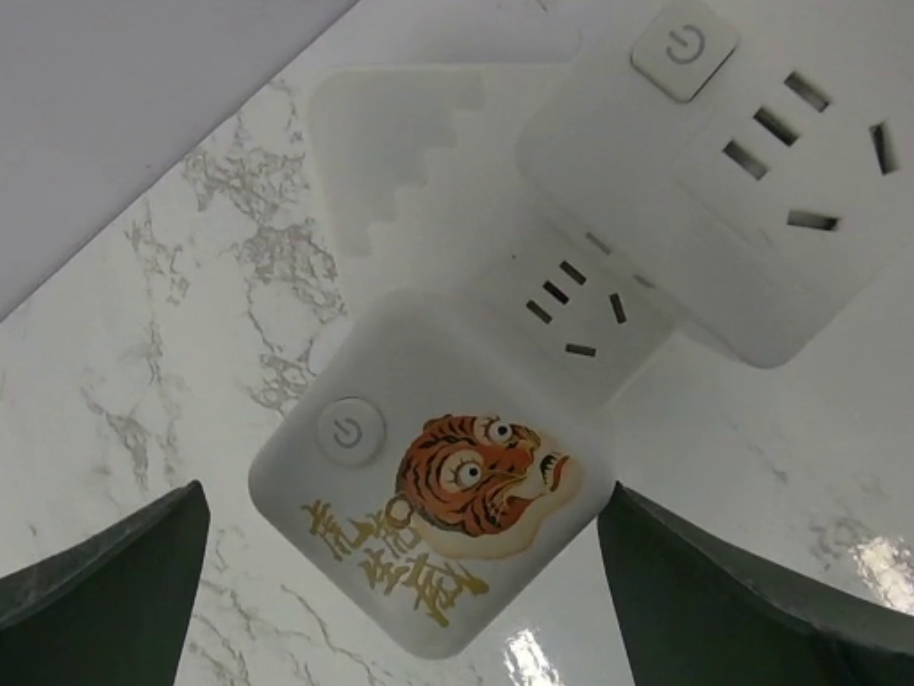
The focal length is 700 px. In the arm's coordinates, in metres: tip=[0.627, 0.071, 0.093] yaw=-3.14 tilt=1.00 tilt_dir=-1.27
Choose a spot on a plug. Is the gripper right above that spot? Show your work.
Plug: pixel (431, 495)
Where the gripper would land: (400, 504)
Gap right in the image ≈ 0.016 m
Gap up in the image ≈ 0.003 m
Image right, in the arm's axes = (cos(yaw), sin(yaw)) = (cos(-3.14), sin(-3.14)) = (-1.000, -0.002)
Image up, in the arm's axes = (-sin(yaw), cos(yaw)) = (0.002, -1.000)
Move = gap right × image right + gap up × image up = 0.016 × (-1.000, -0.002) + 0.003 × (0.002, -1.000) = (-0.016, -0.003) m
Target = tip + move = (0.627, 0.071) + (-0.016, -0.003) = (0.611, 0.068) m
Distance to move = √((-0.016)² + (-0.003)²) = 0.016 m
Lined up (within 0.02 m)? 0.016 < 0.02, so yes
